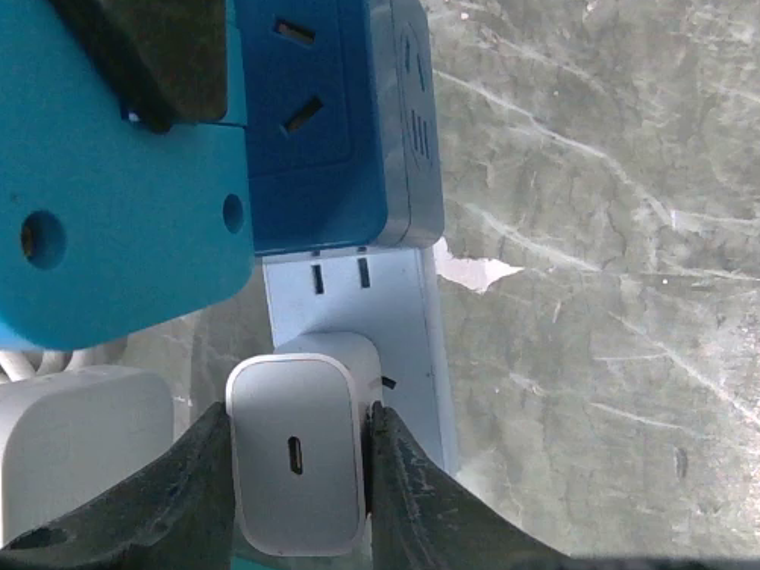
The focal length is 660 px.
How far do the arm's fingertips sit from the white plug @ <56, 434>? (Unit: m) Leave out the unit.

0.059

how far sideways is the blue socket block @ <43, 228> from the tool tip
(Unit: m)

0.025 to the left

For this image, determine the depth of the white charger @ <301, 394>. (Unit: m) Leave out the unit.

0.131

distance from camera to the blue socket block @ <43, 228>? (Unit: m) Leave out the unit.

0.069

